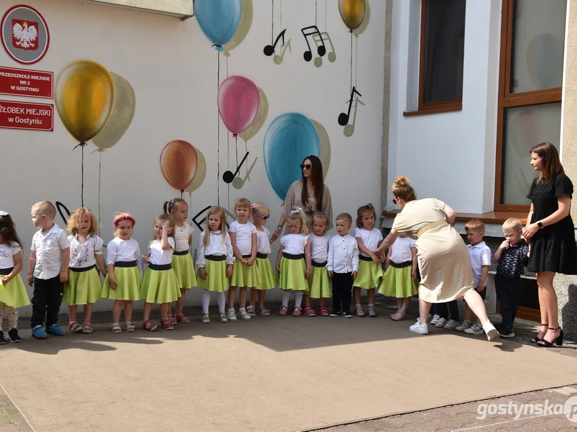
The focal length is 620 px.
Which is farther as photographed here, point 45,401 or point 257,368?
point 257,368

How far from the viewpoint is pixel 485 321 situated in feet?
18.6

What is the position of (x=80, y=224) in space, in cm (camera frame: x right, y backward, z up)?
(-201, -595, -8)

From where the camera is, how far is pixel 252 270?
6.84 meters

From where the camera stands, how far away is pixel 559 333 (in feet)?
19.2

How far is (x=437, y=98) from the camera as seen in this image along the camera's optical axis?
864 centimetres

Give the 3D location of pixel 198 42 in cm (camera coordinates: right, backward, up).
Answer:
(-109, -748, 209)

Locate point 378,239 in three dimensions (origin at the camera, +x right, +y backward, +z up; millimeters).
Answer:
(1049, -7280, -270)

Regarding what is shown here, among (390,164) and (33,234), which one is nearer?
(33,234)

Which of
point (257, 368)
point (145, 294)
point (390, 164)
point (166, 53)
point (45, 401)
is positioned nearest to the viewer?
point (45, 401)

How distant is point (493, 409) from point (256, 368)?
1.79 metres

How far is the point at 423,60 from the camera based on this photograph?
28.9ft

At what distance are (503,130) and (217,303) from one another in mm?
4103

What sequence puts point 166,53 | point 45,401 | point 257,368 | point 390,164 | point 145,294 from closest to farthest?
point 45,401
point 257,368
point 145,294
point 166,53
point 390,164

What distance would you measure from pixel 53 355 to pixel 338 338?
2.58m

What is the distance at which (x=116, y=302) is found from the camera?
19.9 ft

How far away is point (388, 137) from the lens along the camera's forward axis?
9.05 meters

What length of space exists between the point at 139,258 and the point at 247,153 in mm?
2291

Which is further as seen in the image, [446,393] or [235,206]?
[235,206]

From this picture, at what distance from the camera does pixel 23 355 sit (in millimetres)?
5104

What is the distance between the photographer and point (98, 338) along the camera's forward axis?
5.75 meters

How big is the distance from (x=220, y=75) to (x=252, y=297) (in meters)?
2.77

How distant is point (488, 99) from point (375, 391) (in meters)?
4.63
